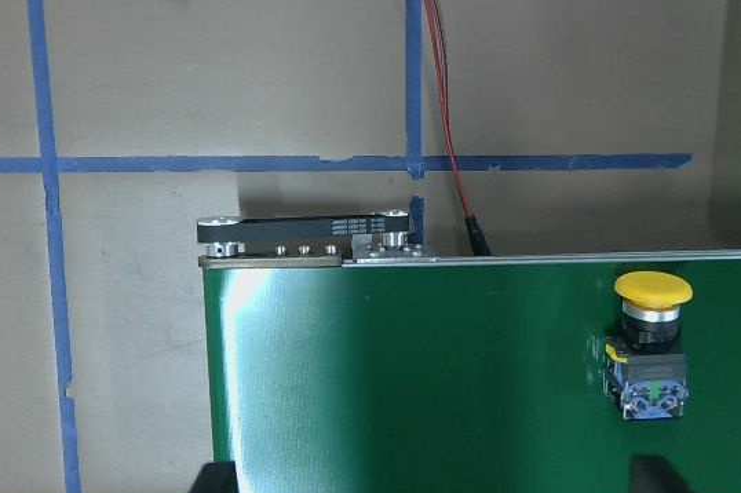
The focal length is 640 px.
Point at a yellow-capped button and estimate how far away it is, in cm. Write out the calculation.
Position in the image: (652, 289)
Edge pixels: (616, 290), (692, 290)
Size in the image = 692 - 616 = 76 px
True size ~ 4.0 cm
Depth = focal length * true size / size in the image = 640 * 4.0 / 76 = 33.7 cm
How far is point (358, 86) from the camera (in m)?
0.42
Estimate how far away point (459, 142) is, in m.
0.42
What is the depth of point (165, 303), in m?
0.43
